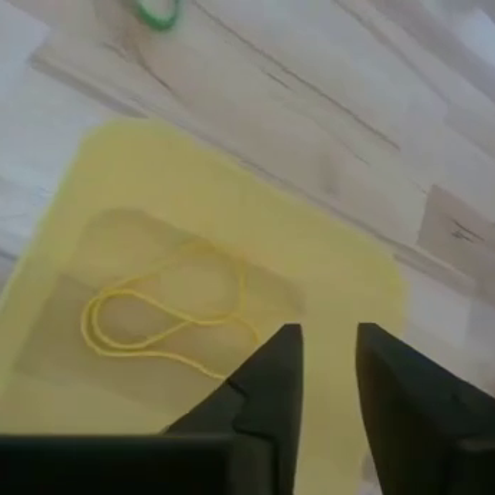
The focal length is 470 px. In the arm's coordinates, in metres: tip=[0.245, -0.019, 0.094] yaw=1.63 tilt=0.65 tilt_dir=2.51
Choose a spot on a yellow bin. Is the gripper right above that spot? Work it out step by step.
Yellow bin: at (241, 258)
Where the gripper would land: (198, 328)
Offset right in the image ≈ 0.021 m
Offset up in the image ≈ 0.034 m
Image right, in the arm's axes = (cos(yaw), sin(yaw)) = (cos(1.63), sin(1.63)) = (-0.059, 0.998)
Image up, in the arm's axes = (-sin(yaw), cos(yaw)) = (-0.998, -0.059)
Move = offset right · image right + offset up · image up = 0.021 · (-0.059, 0.998) + 0.034 · (-0.998, -0.059) = (-0.035, 0.019) m
New position = tip + move = (0.245, -0.019) + (-0.035, 0.019) = (0.210, 0.000) m
Length of the move = √((-0.035)² + 0.019²) = 0.040 m
Lined up (within 0.02 m)? 0.040 ≥ 0.02, so no
